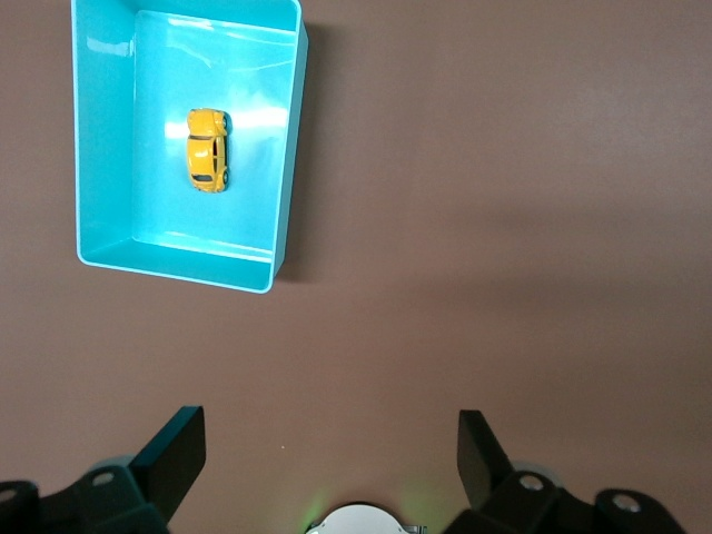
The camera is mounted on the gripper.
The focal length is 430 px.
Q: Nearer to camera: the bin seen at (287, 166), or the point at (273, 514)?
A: The nearer one is the bin seen at (287, 166).
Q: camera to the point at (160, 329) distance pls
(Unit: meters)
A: Close to 0.64 m.
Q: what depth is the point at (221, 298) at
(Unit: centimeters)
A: Somewhere near 62 cm.
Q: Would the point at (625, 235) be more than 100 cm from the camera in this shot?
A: Nope.
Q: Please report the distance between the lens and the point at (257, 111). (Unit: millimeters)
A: Depth: 558 mm.
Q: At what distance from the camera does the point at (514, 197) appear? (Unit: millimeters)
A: Maybe 566 mm.
